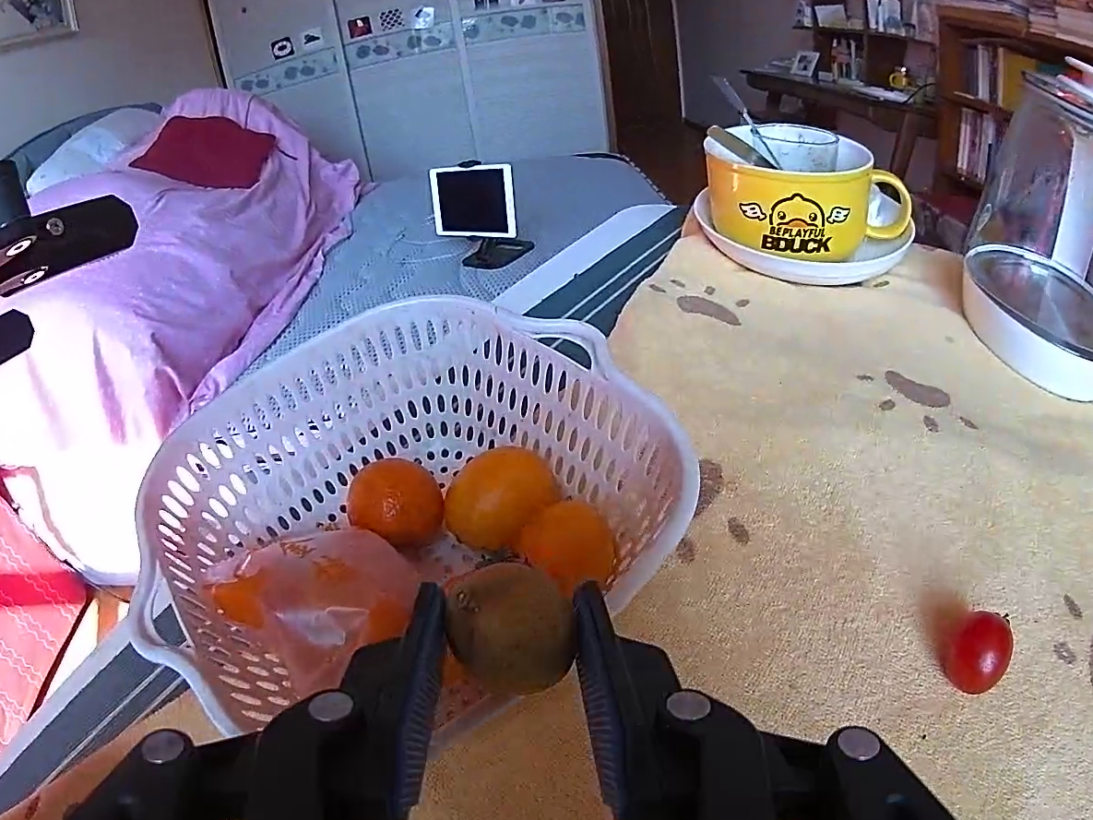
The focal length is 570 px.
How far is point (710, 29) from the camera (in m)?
3.227
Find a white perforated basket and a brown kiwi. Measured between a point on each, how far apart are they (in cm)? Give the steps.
White perforated basket: pixel (433, 384), depth ≈ 25.5 cm
Brown kiwi: pixel (511, 625), depth ≈ 10.8 cm
Gap across the image ≈ 7.4 cm
Depth gap = 25.5 - 10.8 = 14.7 cm
Total distance = √(gap across the image² + depth gap²) = √(7.4² + 14.7²) = 16.5 cm
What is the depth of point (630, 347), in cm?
30.4
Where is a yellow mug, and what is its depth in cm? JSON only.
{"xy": [798, 213], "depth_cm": 32.3}
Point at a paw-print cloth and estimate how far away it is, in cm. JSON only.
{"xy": [890, 483], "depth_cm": 21.4}
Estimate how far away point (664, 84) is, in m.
4.230
